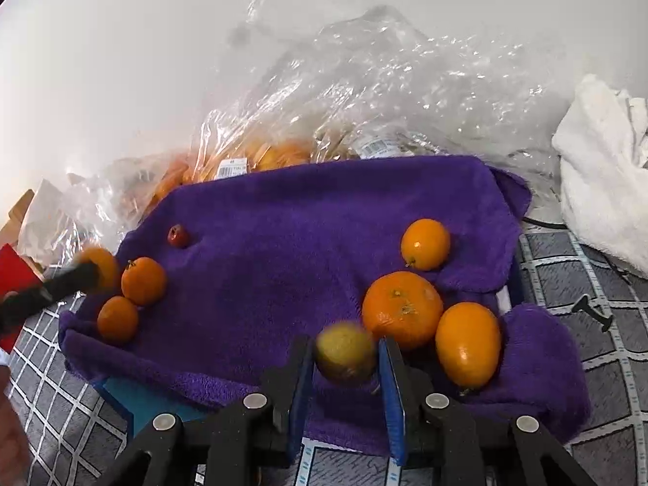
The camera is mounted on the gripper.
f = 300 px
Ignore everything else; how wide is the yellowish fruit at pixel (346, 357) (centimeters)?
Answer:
2.2
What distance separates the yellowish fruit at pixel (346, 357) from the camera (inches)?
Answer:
4.1
